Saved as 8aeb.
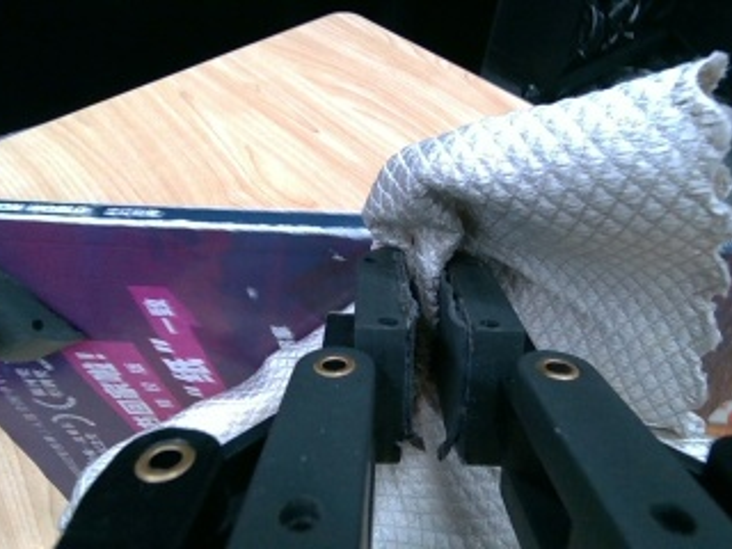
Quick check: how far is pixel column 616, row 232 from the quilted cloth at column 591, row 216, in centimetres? I'd say 0.5 centimeters.
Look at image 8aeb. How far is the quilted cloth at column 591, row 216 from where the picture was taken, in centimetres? Roughly 7.5 centimeters.
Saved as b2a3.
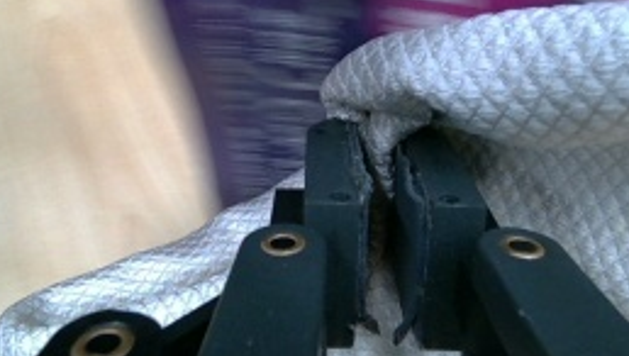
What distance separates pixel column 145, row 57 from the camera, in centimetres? Maybe 26.0 centimeters.
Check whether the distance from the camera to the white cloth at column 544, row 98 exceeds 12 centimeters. No.
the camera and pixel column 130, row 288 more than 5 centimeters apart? Yes.
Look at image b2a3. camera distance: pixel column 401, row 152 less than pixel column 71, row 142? Yes.
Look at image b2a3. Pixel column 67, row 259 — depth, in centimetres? 21.2 centimeters from the camera.
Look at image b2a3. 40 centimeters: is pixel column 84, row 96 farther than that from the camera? No.
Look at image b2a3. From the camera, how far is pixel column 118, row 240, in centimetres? 21.5 centimeters, roughly.
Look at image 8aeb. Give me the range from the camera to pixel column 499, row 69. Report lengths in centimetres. Somewhere near 162.6 centimeters.
